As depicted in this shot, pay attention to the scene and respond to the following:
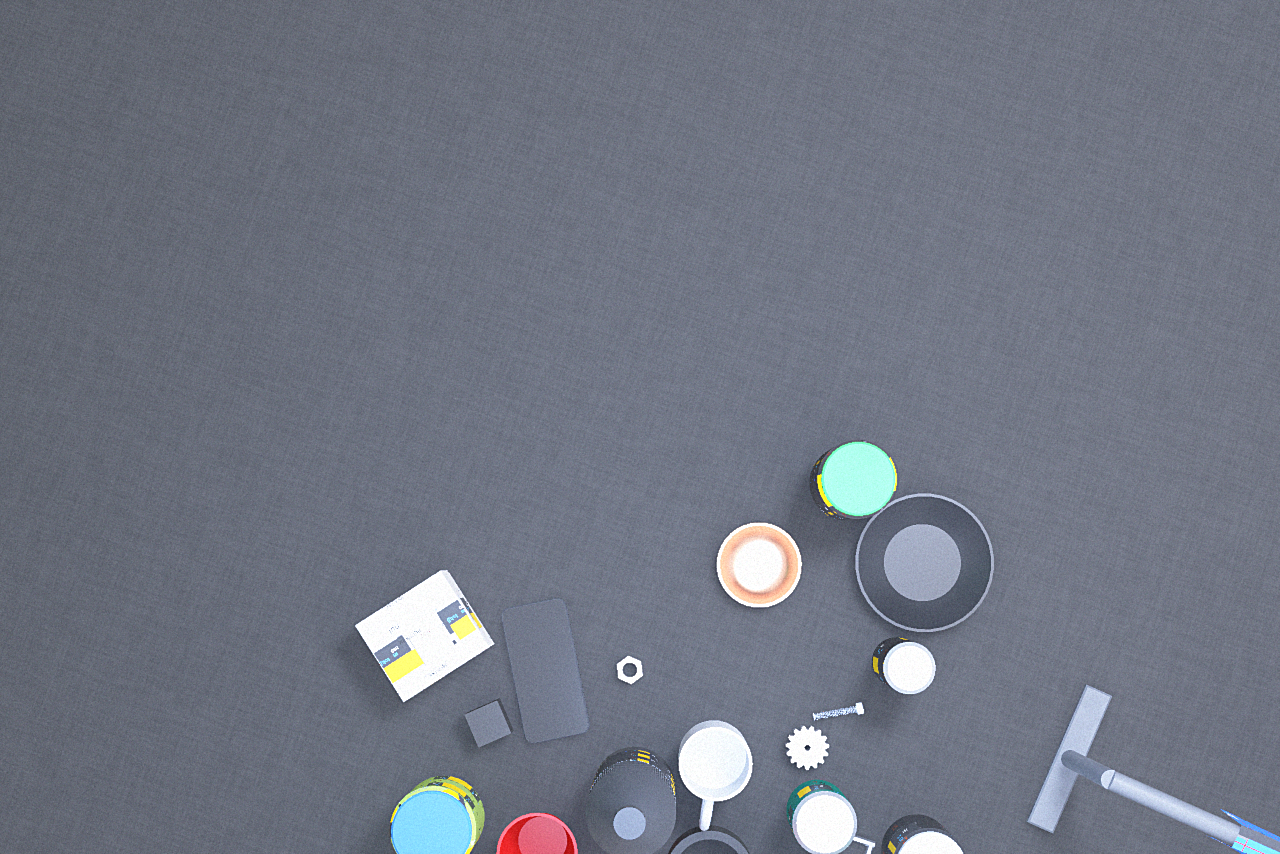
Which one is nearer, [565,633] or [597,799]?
[597,799]

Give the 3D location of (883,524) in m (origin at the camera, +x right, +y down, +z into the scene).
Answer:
(0.262, 0.105, 2.352)

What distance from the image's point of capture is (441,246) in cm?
239.0

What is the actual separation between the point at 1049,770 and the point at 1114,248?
0.569 metres

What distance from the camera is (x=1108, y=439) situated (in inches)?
93.29

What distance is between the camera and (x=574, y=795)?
7.723ft

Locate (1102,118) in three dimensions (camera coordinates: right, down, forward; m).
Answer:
(0.506, -0.337, 2.390)

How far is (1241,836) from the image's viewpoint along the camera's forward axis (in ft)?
6.917

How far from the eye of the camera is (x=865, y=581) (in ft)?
7.687

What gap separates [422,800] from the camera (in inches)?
87.65

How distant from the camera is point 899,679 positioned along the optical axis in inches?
87.56

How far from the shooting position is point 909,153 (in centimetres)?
239.0

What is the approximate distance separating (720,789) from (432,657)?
1.113 feet

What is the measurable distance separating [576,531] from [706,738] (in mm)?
263

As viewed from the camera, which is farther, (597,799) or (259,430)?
(259,430)

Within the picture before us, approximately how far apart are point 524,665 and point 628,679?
113 millimetres

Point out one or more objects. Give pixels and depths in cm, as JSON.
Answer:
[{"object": "mug", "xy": [714, 764], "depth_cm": 235.0}, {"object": "bowl", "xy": [759, 564], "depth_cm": 236.2}]
